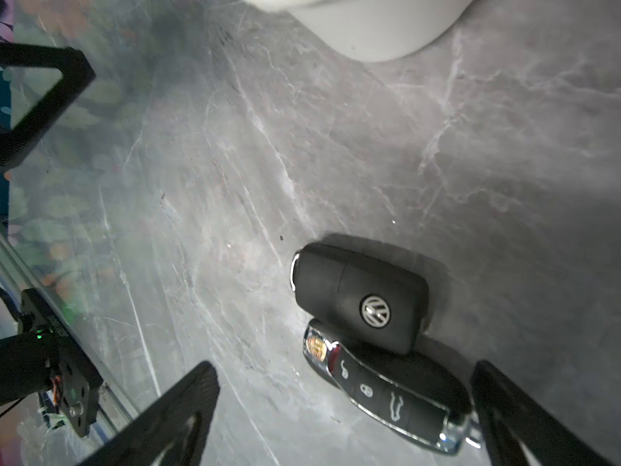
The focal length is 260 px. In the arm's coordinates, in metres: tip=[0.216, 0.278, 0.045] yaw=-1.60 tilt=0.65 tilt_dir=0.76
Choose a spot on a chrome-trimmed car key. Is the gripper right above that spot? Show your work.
Chrome-trimmed car key: pixel (387, 395)
Where the gripper would land: (356, 354)
Error right in the picture ≈ 0.015 m
Error up in the picture ≈ -0.011 m
Picture right, in the arm's axes = (cos(yaw), sin(yaw)) = (cos(-1.60), sin(-1.60)) = (-0.029, -1.000)
Picture up, in the arm's axes = (-sin(yaw), cos(yaw)) = (1.000, -0.029)
Move = error right × picture right + error up × picture up = 0.015 × (-0.029, -1.000) + (-0.011) × (1.000, -0.029) = (-0.011, -0.015) m
Target = tip + move = (0.216, 0.278) + (-0.011, -0.015) = (0.205, 0.263) m
Distance to move = √((-0.011)² + (-0.015)²) = 0.019 m
Lined up (within 0.02 m)? 0.019 < 0.02, so yes
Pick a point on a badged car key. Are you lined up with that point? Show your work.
Badged car key: pixel (359, 299)
Where the gripper would land: (356, 354)
Error right in the picture ≈ 0.002 m
Error up in the picture ≈ 0.022 m
Picture right, in the arm's axes = (cos(yaw), sin(yaw)) = (cos(-1.60), sin(-1.60)) = (-0.029, -1.000)
Picture up, in the arm's axes = (-sin(yaw), cos(yaw)) = (1.000, -0.029)
Move = error right × picture right + error up × picture up = 0.002 × (-0.029, -1.000) + 0.022 × (1.000, -0.029) = (0.022, -0.003) m
Target = tip + move = (0.216, 0.278) + (0.022, -0.003) = (0.238, 0.275) m
Distance to move = √(0.022² + (-0.003)²) = 0.022 m
Lined up (within 0.02 m)? 0.022 ≥ 0.02, so no
